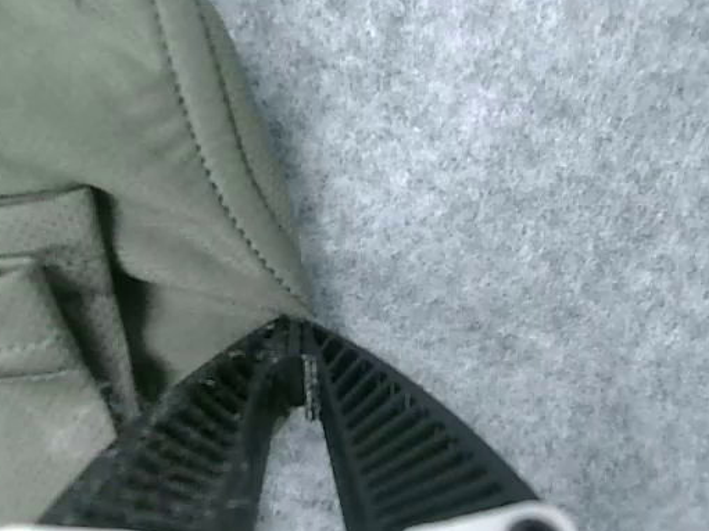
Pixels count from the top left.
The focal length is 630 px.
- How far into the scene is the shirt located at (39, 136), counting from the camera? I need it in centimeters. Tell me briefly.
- 11.3 cm from the camera.
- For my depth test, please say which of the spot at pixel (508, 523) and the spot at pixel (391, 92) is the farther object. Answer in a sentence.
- It's the spot at pixel (391, 92).
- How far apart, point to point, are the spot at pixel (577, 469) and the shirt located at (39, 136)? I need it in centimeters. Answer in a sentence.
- It's about 13.1 cm.
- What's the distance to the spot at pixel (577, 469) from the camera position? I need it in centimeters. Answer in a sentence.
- It's 14.3 cm away.
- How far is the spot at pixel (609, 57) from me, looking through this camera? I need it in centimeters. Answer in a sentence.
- The spot at pixel (609, 57) sits about 12.8 cm away.
